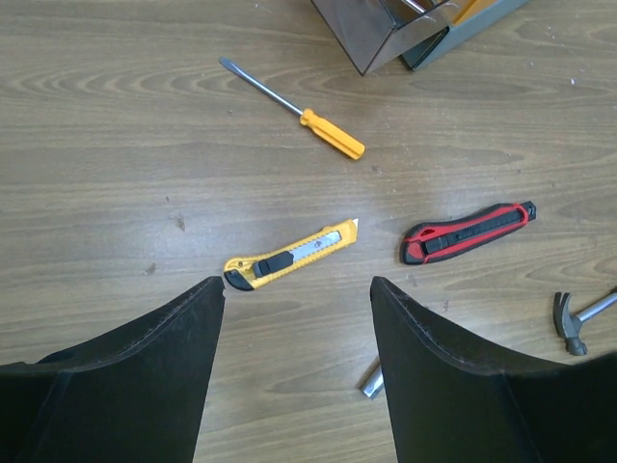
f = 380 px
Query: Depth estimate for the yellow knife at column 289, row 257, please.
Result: 33.8 centimeters.
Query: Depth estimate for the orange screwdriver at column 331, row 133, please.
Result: 35.4 centimeters.
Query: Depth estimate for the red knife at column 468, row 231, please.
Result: 37.2 centimeters.
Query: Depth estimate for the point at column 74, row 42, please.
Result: 33.0 centimeters.
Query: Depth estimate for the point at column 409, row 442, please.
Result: 9.3 centimeters.
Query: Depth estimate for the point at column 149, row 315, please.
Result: 10.1 centimeters.
